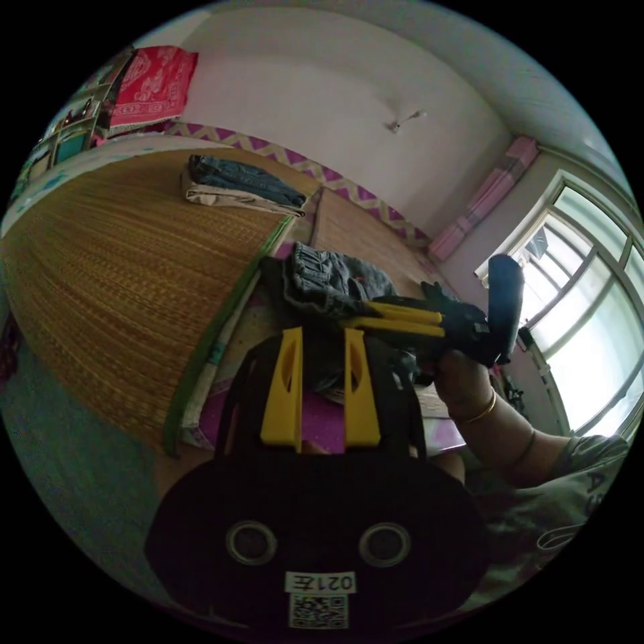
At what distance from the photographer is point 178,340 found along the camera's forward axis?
0.611ft

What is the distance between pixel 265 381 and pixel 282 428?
0.025 meters

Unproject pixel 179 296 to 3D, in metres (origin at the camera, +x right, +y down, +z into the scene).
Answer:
(-0.203, -0.045, 0.217)

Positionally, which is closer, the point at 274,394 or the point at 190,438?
the point at 274,394

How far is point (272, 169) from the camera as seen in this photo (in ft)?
3.518

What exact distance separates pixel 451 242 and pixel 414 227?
18.96 inches

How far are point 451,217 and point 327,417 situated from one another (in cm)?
262.6

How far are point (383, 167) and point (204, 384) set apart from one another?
7.527ft

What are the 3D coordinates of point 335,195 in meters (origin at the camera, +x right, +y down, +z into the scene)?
(0.091, -1.217, 1.496)

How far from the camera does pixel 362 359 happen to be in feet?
0.308

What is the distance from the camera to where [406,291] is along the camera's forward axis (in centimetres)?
75.2

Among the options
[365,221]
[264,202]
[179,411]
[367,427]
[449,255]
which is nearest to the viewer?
[367,427]

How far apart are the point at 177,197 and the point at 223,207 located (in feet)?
0.470

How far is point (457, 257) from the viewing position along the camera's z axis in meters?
1.720

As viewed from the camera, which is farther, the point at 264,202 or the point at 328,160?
the point at 328,160

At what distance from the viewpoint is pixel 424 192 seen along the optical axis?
162.9 cm

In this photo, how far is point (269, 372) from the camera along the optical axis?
0.087 m

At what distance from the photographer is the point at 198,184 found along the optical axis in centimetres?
34.9

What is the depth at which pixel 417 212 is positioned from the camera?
5.970ft

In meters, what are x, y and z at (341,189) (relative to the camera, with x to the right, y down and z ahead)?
(0.170, -1.473, 1.701)

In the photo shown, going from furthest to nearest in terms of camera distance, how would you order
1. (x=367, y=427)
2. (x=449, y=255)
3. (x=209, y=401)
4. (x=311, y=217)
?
1. (x=449, y=255)
2. (x=311, y=217)
3. (x=209, y=401)
4. (x=367, y=427)

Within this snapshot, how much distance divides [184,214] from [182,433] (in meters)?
0.449

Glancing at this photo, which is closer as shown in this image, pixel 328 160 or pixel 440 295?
pixel 440 295
